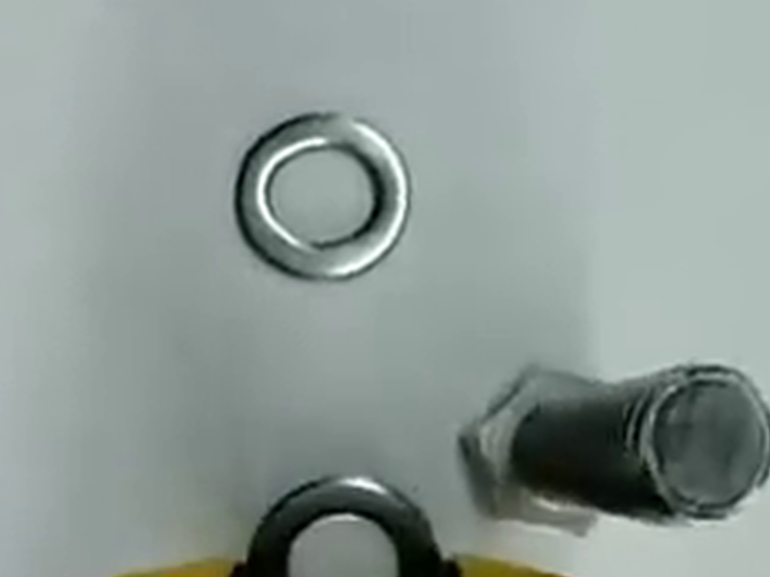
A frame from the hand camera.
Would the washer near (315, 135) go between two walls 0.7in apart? no
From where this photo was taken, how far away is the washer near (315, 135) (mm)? 150mm
